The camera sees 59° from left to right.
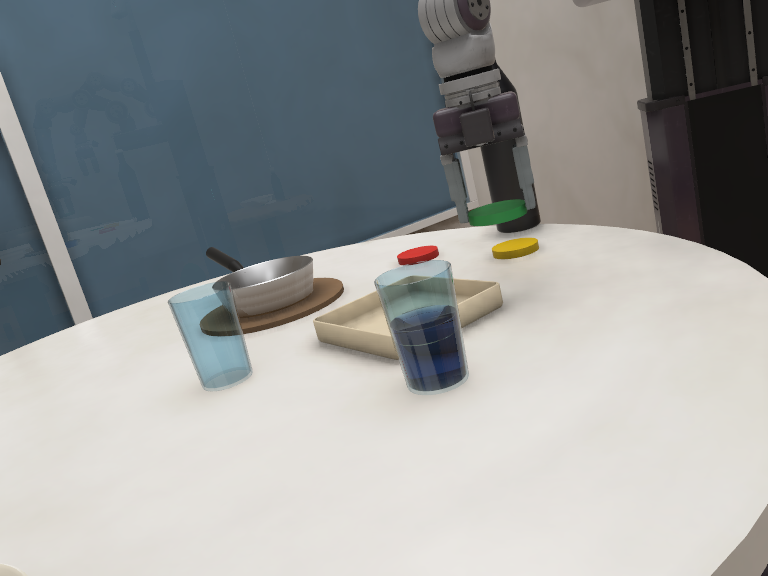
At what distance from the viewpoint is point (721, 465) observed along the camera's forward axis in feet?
1.40

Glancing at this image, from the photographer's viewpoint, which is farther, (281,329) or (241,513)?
(281,329)

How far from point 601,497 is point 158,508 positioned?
1.124ft

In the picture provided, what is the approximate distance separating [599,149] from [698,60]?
212.3 cm

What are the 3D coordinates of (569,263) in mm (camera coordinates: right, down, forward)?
(249, -33, 916)

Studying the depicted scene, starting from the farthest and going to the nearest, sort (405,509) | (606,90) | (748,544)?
(606,90) > (405,509) > (748,544)

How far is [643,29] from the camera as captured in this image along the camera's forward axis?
1.18 meters

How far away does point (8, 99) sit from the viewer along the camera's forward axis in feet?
6.00

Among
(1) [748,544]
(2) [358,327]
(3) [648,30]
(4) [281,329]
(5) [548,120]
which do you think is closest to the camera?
(1) [748,544]

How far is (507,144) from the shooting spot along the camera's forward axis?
1.12m

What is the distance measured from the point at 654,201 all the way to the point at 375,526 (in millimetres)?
1041

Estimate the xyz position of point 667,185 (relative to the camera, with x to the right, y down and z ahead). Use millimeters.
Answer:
(510, -184, 1231)

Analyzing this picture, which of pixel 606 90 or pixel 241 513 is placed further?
pixel 606 90

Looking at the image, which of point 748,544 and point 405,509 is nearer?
point 748,544

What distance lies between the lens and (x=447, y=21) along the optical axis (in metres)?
0.73

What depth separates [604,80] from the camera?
125.51 inches

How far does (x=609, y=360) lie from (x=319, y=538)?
304 millimetres

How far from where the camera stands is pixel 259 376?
787 mm

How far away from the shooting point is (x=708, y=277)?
0.74 meters

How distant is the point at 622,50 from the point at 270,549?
3.30 metres

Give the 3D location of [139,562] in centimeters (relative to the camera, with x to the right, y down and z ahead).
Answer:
(-17.2, 19.3, 48.2)

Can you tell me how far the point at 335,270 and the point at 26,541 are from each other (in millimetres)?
736

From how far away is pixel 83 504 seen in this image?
58.7cm
